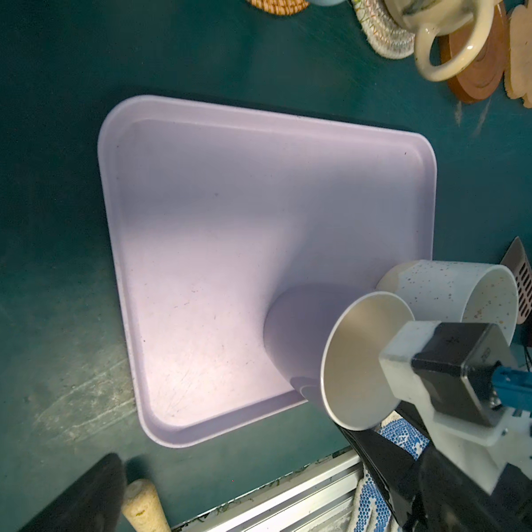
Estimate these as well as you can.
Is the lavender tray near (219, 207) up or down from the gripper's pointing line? In the gripper's frame, pointing straight at the lavender tray near (219, 207) requires the gripper to move up.
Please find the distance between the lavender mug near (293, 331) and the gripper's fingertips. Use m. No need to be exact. It measures 0.12 metres.
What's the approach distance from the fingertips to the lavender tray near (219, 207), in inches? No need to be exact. Estimated 6 inches.
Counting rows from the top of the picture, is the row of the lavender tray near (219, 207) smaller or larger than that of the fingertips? The row number is smaller for the lavender tray near (219, 207).
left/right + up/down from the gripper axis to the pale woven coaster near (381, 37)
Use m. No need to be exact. Move the gripper 0.10 metres right and 0.16 metres up.
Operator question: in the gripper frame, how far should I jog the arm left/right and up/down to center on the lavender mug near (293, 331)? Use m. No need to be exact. To line the gripper up with the lavender mug near (293, 331) in its own frame, it should move 0.02 metres right and 0.03 metres down.
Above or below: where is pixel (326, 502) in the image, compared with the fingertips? Pixel (326, 502) appears below the fingertips in the image.
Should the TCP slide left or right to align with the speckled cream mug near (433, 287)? right
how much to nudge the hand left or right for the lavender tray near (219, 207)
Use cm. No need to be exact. Maybe 4 centimetres left.
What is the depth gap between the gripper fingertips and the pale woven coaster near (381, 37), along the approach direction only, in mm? Approximately 263 millimetres.
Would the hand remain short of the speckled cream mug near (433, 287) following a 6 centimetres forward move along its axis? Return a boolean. True
